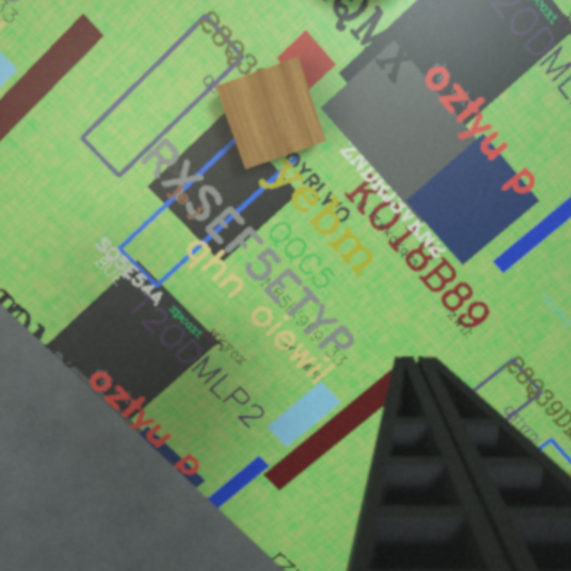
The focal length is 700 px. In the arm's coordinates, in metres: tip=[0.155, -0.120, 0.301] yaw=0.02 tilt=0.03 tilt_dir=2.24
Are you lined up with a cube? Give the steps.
Cube: pixel (270, 112)
Spot straight below the gripper: (340, 184)
Gap right in the image ≈ -0.038 m
Gap up in the image ≈ 0.041 m
Image right, in the arm's axes = (cos(yaw), sin(yaw)) = (cos(0.02), sin(0.02)) = (1.000, 0.020)
Image up, in the arm's axes = (-sin(yaw), cos(yaw)) = (-0.020, 1.000)
Move = gap right * image right + gap up * image up = -0.038 * (1.000, 0.020) + 0.041 * (-0.020, 1.000) = (-0.039, 0.040) m
Goal = tip + move = (0.155, -0.120) + (-0.039, 0.040) = (0.116, -0.080) m
Distance to move = sqrt((-0.039)^2 + 0.040^2) = 0.056 m
Lined up (within 0.02 m)? 0.056 >= 0.02, so no
